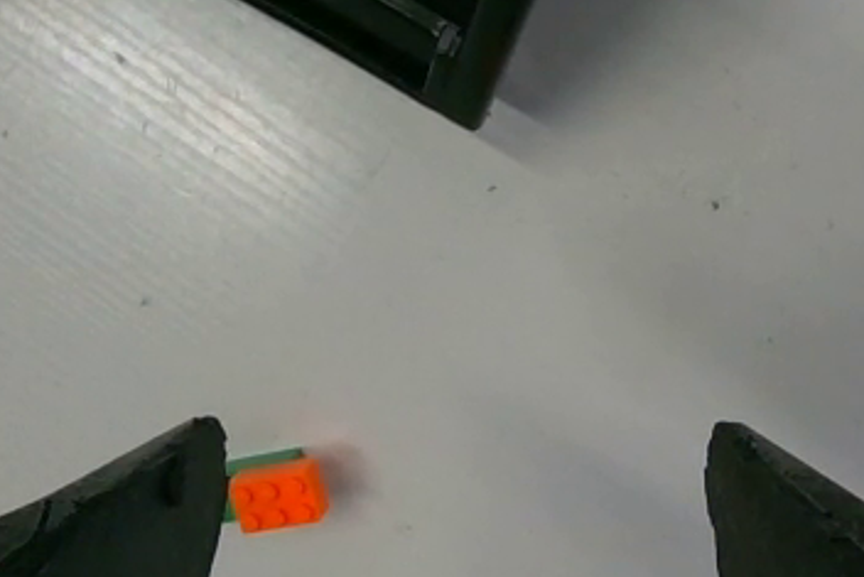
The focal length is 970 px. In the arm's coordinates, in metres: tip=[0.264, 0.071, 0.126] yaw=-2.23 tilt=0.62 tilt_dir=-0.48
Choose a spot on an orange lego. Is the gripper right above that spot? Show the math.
Orange lego: at (271, 497)
Going straight down, the gripper lands at: (534, 277)
Offset right in the image ≈ -0.070 m
Offset up in the image ≈ -0.061 m
Image right, in the arm's axes = (cos(yaw), sin(yaw)) = (cos(-2.23), sin(-2.23)) = (-0.612, -0.790)
Image up, in the arm's axes = (-sin(yaw), cos(yaw)) = (0.790, -0.612)
Move = offset right × image right + offset up × image up = -0.070 × (-0.612, -0.790) + (-0.061) × (0.790, -0.612) = (-0.005, 0.093) m
New position = tip + move = (0.264, 0.071) + (-0.005, 0.093) = (0.259, 0.164) m
Length of the move = √((-0.005)² + 0.093²) = 0.093 m
Lined up (within 0.02 m)? 0.093 ≥ 0.02, so no
